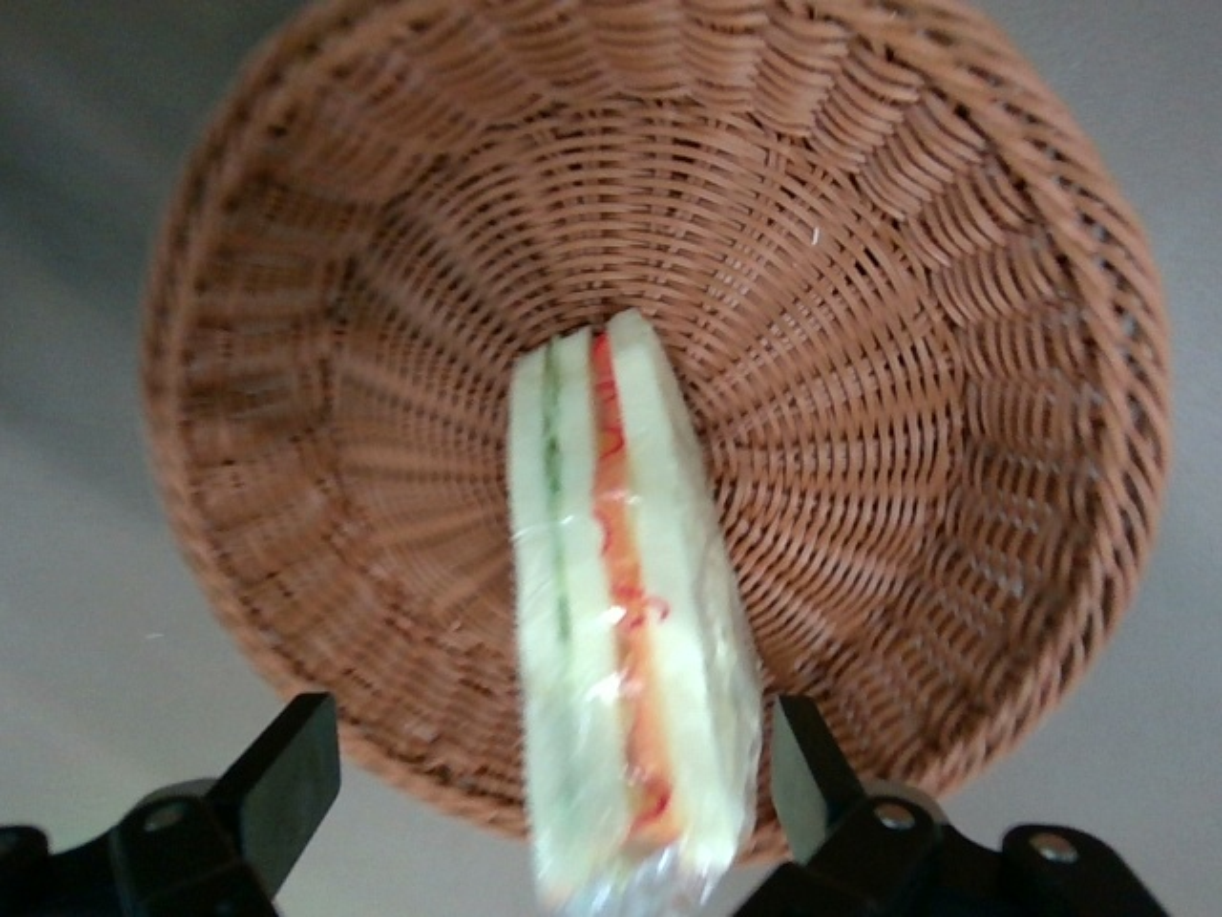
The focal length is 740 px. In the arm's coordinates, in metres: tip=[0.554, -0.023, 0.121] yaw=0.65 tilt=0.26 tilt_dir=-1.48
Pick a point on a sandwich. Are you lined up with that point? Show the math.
Sandwich: pixel (623, 610)
Spot straight below the gripper: (582, 636)
Error right in the image: about 0.010 m
Error up in the image: about 0.007 m
Image right, in the arm's axes = (cos(yaw), sin(yaw)) = (cos(0.65), sin(0.65)) = (0.796, 0.605)
Image up, in the arm's axes = (-sin(yaw), cos(yaw)) = (-0.605, 0.796)
Move = error right * image right + error up * image up = 0.010 * (0.796, 0.605) + 0.007 * (-0.605, 0.796) = (0.004, 0.012) m
Goal = tip + move = (0.554, -0.023) + (0.004, 0.012) = (0.558, -0.011) m
Distance to move = sqrt(0.004^2 + 0.012^2) = 0.013 m
Lined up (within 0.02 m)? 0.013 < 0.02, so yes
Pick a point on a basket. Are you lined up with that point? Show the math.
Basket: pixel (898, 363)
Spot straight below the gripper: (582, 636)
Error right in the image: about 0.086 m
Error up in the image: about 0.054 m
Image right, in the arm's axes = (cos(yaw), sin(yaw)) = (cos(0.65), sin(0.65)) = (0.796, 0.605)
Image up, in the arm's axes = (-sin(yaw), cos(yaw)) = (-0.605, 0.796)
Move = error right * image right + error up * image up = 0.086 * (0.796, 0.605) + 0.054 * (-0.605, 0.796) = (0.036, 0.095) m
Goal = tip + move = (0.554, -0.023) + (0.036, 0.095) = (0.590, 0.072) m
Distance to move = sqrt(0.036^2 + 0.095^2) = 0.102 m
Lined up (within 0.02 m)? 0.102 >= 0.02, so no
